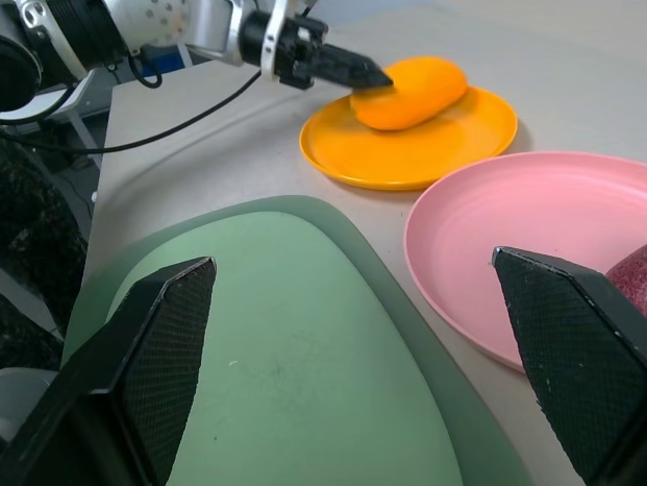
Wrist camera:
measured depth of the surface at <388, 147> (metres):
0.38
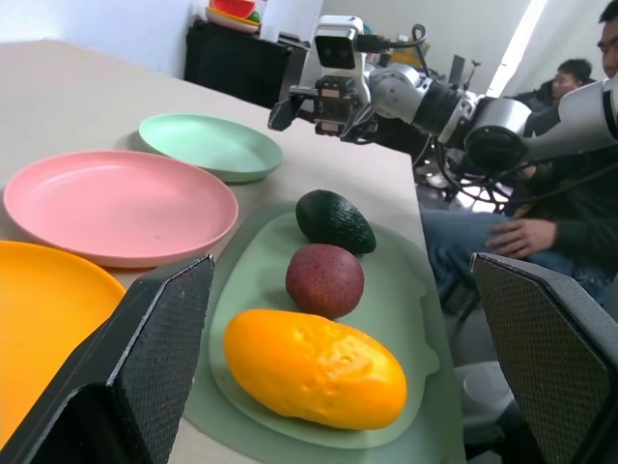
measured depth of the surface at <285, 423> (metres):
0.22
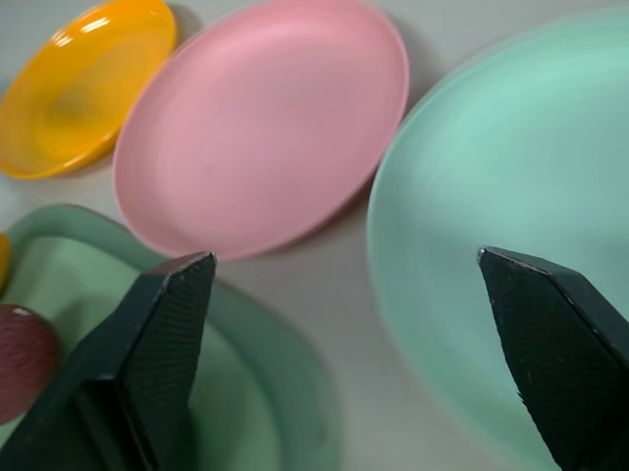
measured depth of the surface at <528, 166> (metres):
0.18
